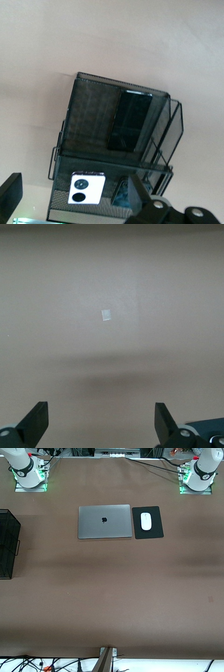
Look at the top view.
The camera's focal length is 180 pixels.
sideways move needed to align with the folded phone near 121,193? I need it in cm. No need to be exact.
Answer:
9 cm to the right or so.
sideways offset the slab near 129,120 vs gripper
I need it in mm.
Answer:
Probably 120 mm to the right.
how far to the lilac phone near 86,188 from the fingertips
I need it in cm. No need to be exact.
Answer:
Around 25 cm to the lilac phone near 86,188.
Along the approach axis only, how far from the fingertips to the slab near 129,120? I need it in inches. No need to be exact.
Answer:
I'd say 12 in.
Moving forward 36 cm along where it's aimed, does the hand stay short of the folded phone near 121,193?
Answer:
no
